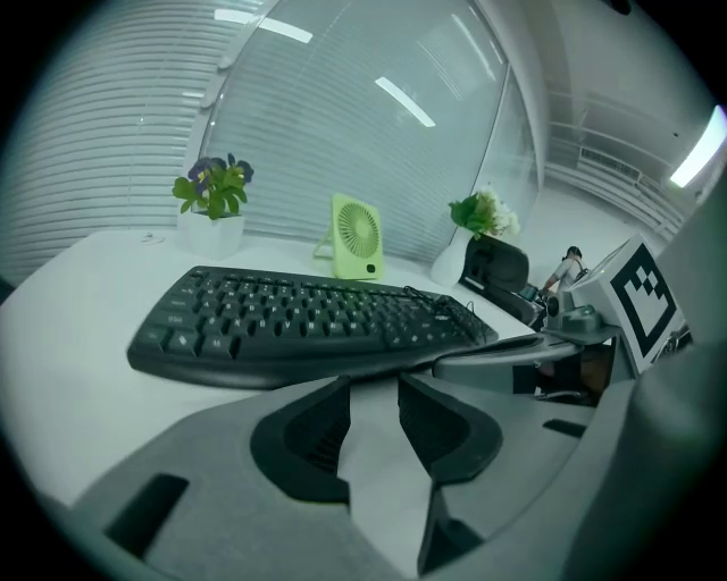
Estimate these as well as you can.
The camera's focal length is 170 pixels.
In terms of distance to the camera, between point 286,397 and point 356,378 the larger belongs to point 356,378.
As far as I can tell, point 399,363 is 13.2 cm from the camera.
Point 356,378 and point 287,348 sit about 5.5 cm from each other.
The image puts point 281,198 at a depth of 37.2 cm.
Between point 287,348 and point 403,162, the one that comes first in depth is point 287,348.
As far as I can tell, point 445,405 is 6.3 cm from the camera.
